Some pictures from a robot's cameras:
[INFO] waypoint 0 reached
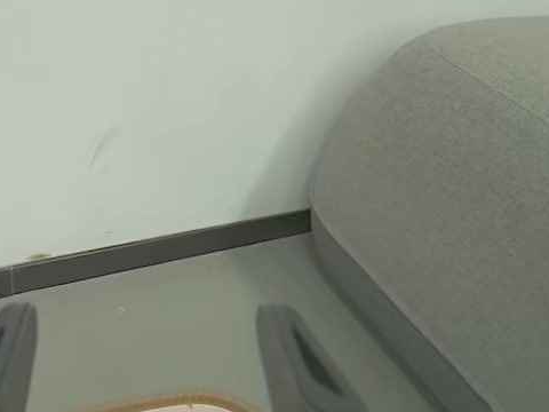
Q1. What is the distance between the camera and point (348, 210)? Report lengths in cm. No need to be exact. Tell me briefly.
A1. Point (348, 210) sits about 64 cm away.

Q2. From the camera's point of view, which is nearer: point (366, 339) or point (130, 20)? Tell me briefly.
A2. Should be point (130, 20).

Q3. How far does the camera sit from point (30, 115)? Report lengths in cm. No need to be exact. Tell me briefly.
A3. 48 cm from the camera.

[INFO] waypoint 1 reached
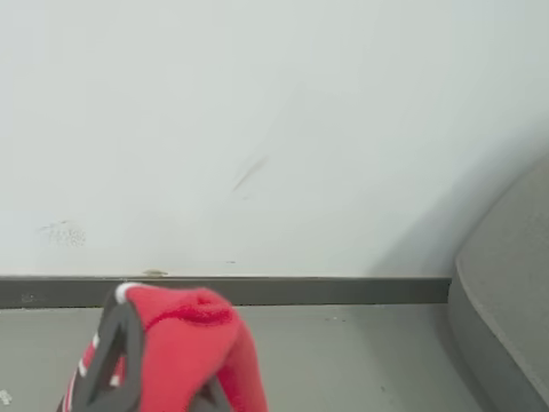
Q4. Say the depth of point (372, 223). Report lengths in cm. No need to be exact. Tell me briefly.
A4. Its depth is about 64 cm.

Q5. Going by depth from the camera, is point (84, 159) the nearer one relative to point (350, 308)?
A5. yes

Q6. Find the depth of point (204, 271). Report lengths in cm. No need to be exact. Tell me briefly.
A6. Roughly 60 cm from the viewpoint.

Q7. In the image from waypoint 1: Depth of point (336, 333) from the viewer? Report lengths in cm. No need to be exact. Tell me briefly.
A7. Somewhere near 67 cm.

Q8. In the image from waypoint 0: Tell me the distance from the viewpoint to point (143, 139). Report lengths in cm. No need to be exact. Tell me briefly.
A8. It's 57 cm away.

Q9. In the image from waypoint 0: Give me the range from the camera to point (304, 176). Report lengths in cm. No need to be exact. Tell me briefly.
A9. Its depth is about 75 cm.

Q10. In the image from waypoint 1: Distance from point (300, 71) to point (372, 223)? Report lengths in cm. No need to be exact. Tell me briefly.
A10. It comes to 22 cm.

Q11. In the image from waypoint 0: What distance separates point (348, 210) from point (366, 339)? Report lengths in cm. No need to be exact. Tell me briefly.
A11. Looks like 17 cm.

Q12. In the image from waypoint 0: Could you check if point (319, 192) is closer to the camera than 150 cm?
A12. yes

